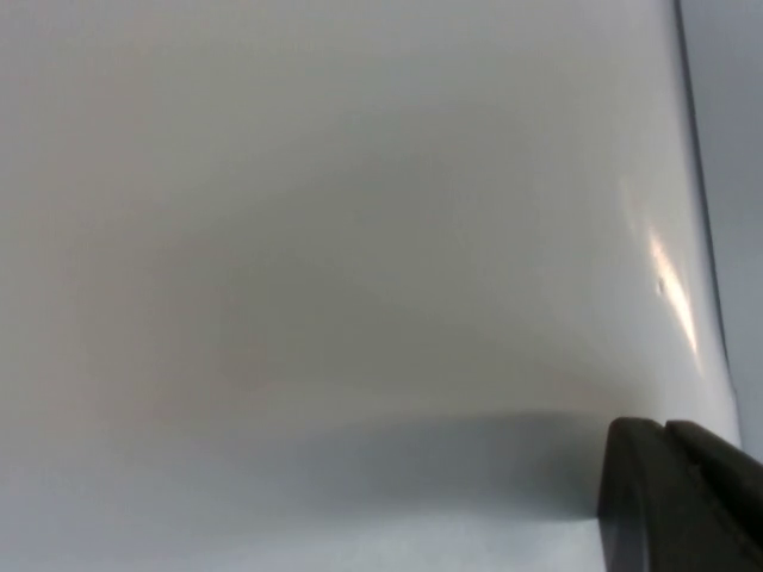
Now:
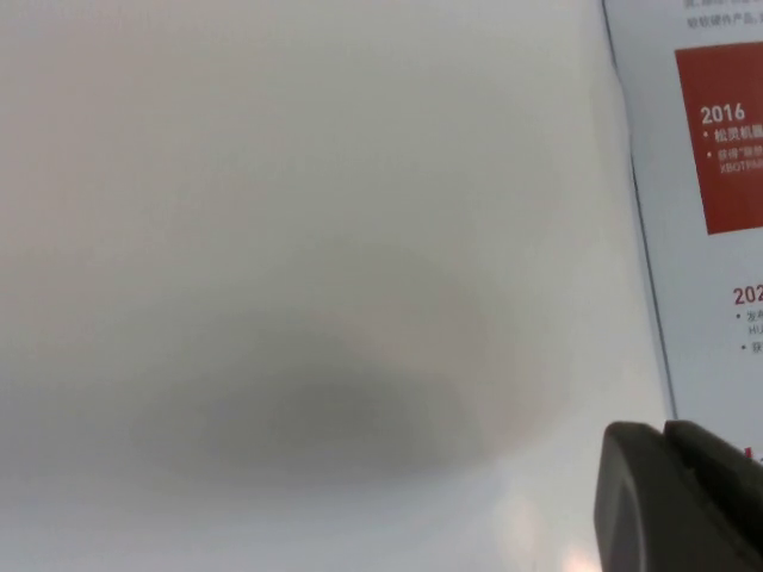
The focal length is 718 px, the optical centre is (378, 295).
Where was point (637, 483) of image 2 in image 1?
on the gripper
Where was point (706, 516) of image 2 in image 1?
on the gripper
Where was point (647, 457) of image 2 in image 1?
on the gripper
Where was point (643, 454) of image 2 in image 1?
on the gripper
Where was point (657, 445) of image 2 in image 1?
on the gripper
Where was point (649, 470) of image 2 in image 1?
on the gripper
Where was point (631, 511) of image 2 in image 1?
on the gripper
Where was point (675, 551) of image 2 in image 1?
on the gripper
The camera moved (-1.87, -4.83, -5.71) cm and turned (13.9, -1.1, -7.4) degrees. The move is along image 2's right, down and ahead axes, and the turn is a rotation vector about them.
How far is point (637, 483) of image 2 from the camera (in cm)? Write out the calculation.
Same point in image 1: it moves with the camera, so can't triangulate
Depth by eye ≈ 9.2 cm
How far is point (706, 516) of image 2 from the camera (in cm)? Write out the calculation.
Same point in image 1: it moves with the camera, so can't triangulate
Depth by eye ≈ 8.3 cm
